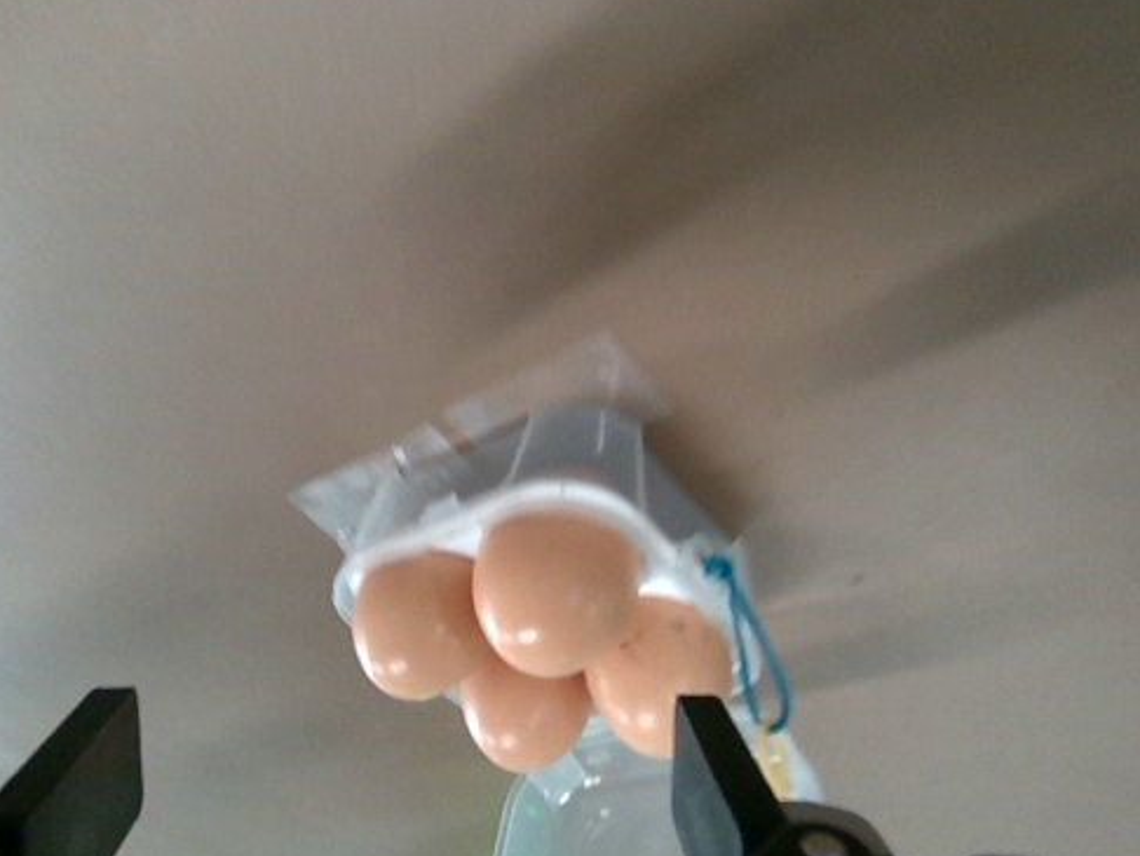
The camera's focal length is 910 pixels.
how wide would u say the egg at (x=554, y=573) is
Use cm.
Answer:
Approximately 4.1 centimetres.
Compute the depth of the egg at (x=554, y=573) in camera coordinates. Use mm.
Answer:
Approximately 220 millimetres.
